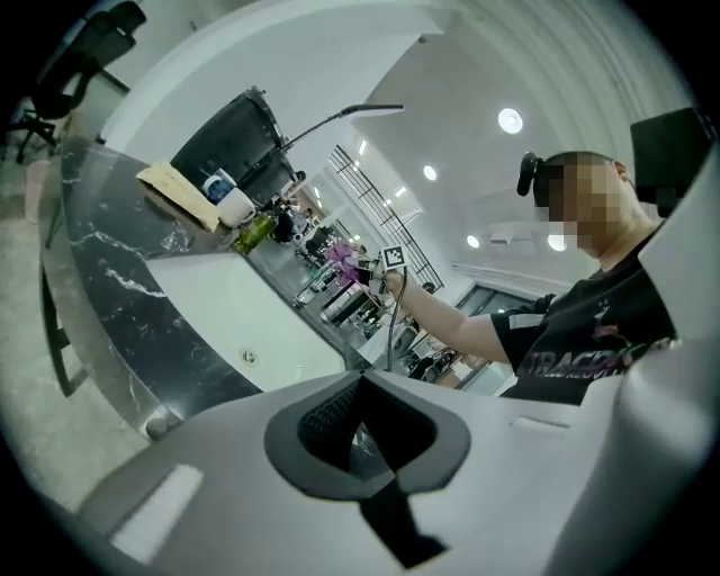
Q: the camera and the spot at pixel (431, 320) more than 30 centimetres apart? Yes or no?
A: yes
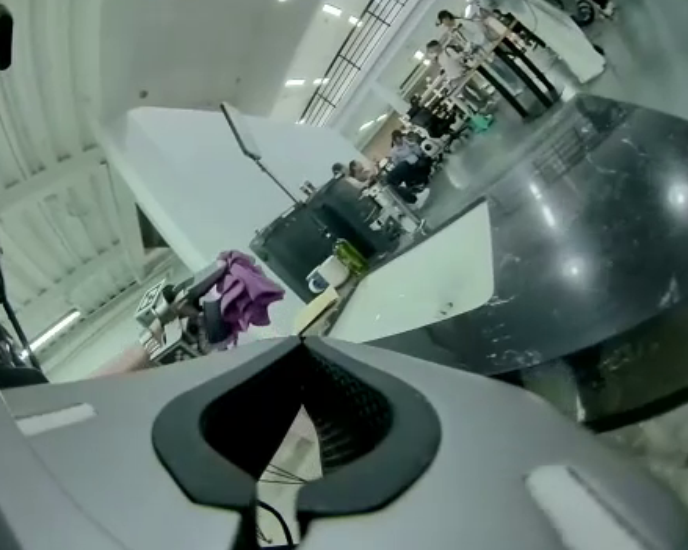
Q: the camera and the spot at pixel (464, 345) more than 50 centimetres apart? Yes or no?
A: no
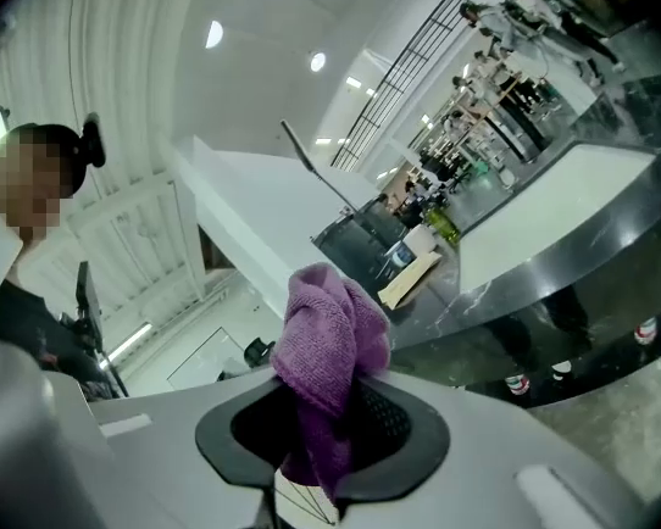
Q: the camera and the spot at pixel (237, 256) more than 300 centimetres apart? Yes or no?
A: no
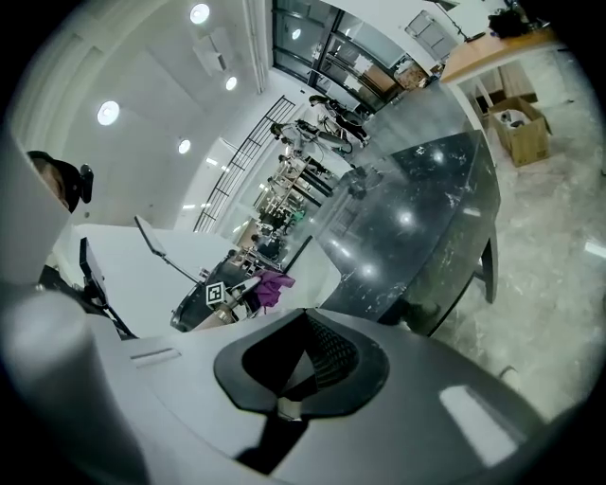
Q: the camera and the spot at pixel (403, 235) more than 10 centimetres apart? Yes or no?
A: yes
